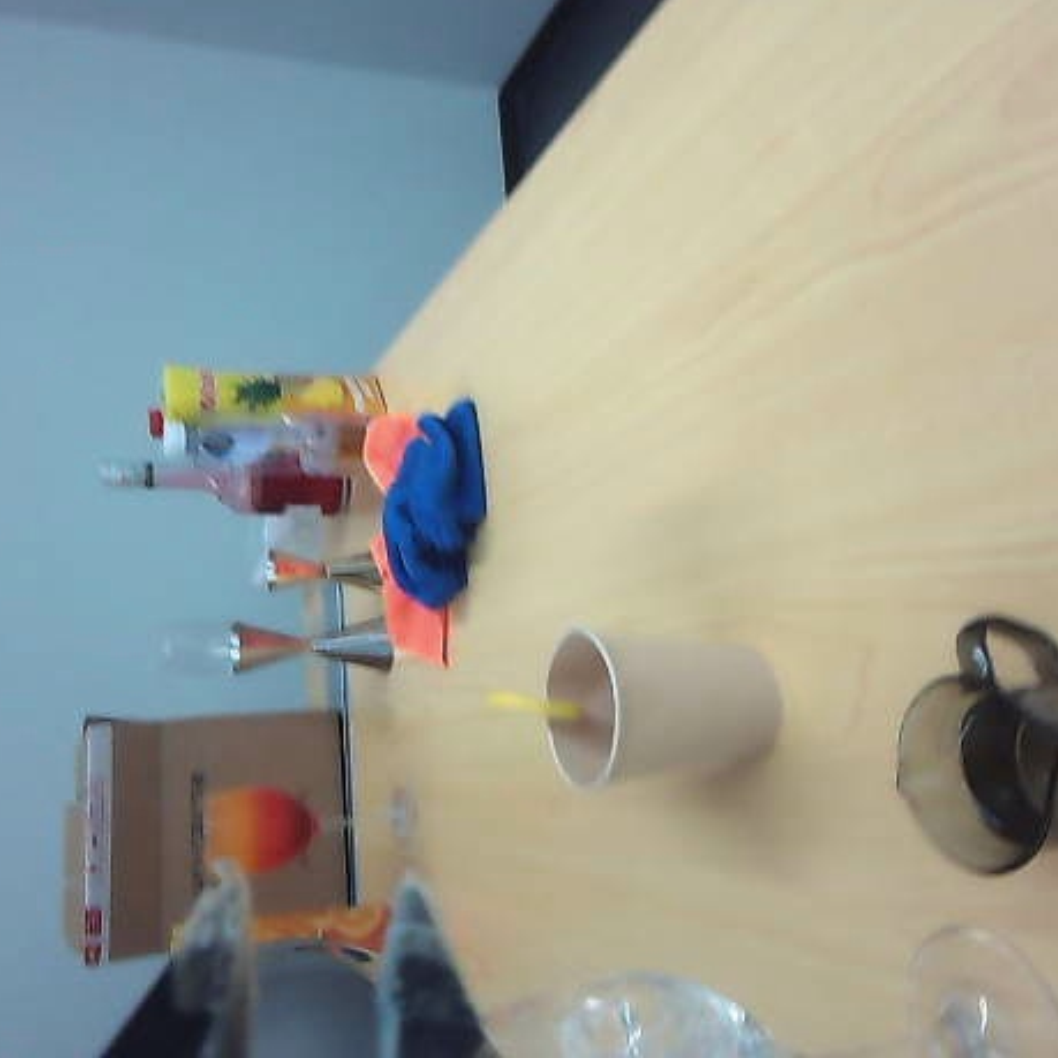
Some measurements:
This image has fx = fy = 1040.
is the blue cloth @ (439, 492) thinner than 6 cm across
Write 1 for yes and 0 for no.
0
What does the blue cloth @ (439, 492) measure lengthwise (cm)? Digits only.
16.3
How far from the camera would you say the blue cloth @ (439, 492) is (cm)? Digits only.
84.3
